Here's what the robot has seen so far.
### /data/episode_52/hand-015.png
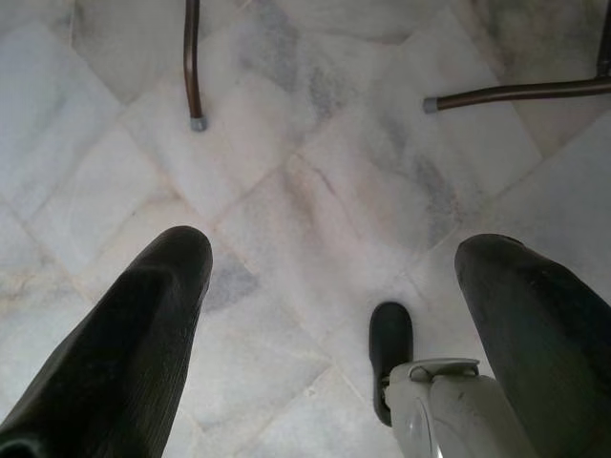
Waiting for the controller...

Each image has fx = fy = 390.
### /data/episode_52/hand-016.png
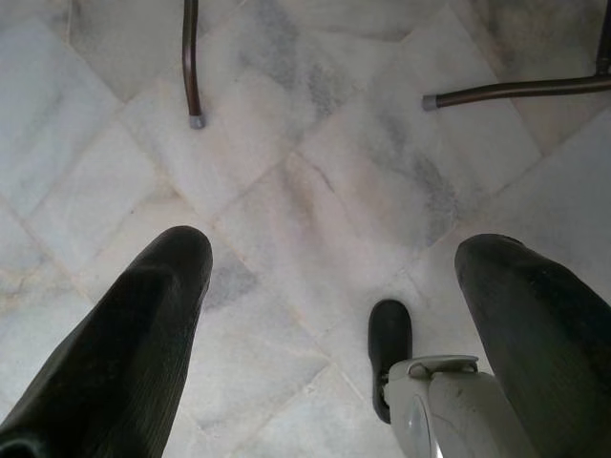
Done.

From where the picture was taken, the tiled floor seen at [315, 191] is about 663 millimeters away.
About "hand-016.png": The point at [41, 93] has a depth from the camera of 712 millimeters.
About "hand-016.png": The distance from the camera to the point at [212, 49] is 691 millimeters.
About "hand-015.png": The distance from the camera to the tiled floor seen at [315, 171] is 667 millimeters.
